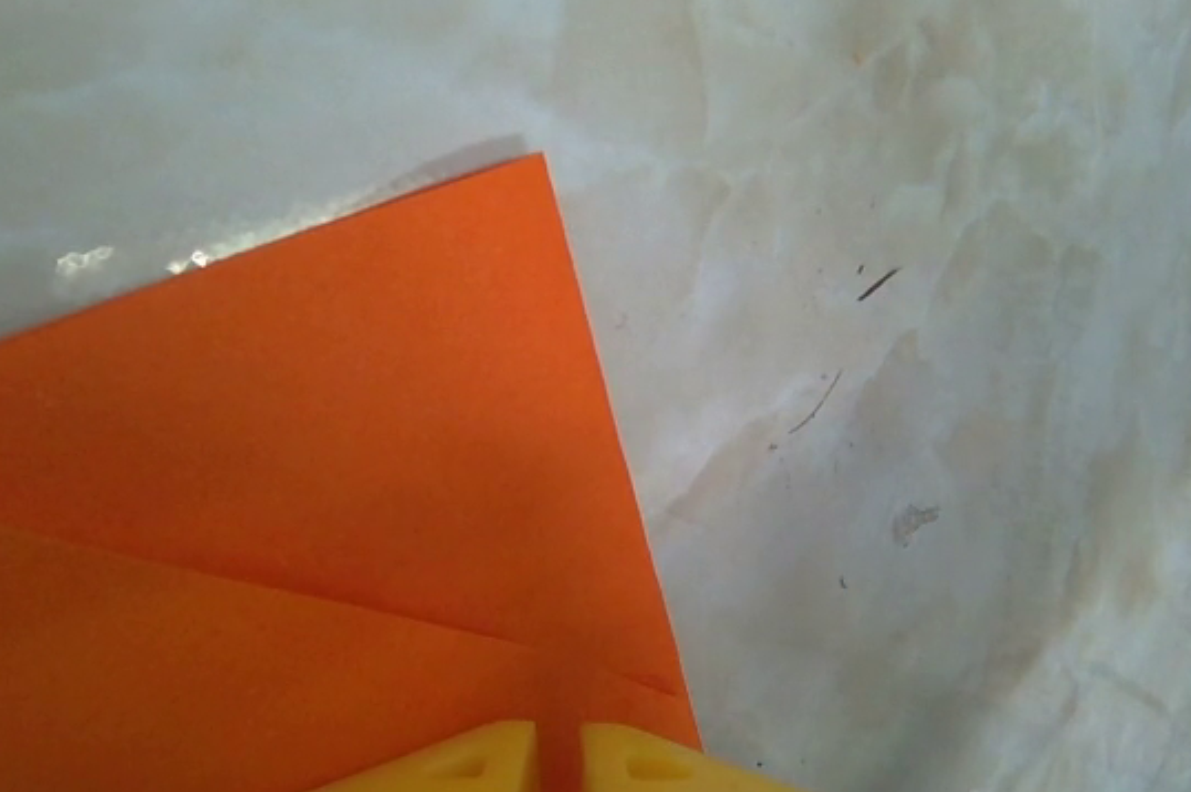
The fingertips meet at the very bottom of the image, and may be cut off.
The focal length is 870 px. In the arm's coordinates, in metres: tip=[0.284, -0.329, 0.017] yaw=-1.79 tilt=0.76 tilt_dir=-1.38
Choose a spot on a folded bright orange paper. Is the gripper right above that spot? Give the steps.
Folded bright orange paper: at (257, 483)
Spot straight below the gripper: (557, 763)
Offset right in the image ≈ -0.030 m
Offset up in the image ≈ 0.035 m
Image right, in the arm's axes = (cos(yaw), sin(yaw)) = (cos(-1.79), sin(-1.79)) = (-0.217, -0.976)
Image up, in the arm's axes = (-sin(yaw), cos(yaw)) = (0.976, -0.217)
Move = offset right * image right + offset up * image up = -0.030 * (-0.217, -0.976) + 0.035 * (0.976, -0.217) = (0.041, 0.022) m
Target = tip + move = (0.284, -0.329) + (0.041, 0.022) = (0.325, -0.307) m
Length of the move = sqrt(0.041^2 + 0.022^2) = 0.047 m
Lined up (within 0.02 m)? 0.047 >= 0.02, so no
